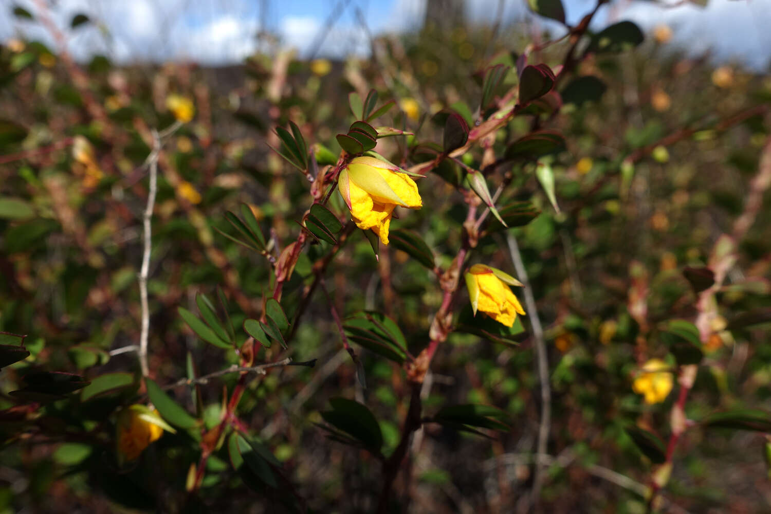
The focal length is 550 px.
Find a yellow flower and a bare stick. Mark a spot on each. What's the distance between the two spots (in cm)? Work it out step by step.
Yellow flower: pixel (376, 194), depth ≈ 10.6 cm
Bare stick: pixel (540, 365), depth ≈ 20.9 cm
Offset across the image ≈ 8.1 cm
Depth offset = 20.9 - 10.6 = 10.3 cm
Total distance = √(offset across the image² + depth offset²) = √(8.1² + 10.3²) = 13.1 cm
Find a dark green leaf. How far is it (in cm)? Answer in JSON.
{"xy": [354, 421], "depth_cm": 15.2}
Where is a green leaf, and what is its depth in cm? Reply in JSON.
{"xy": [473, 416], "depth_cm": 14.5}
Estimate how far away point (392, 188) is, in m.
0.108
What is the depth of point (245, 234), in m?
0.136
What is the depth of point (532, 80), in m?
0.123
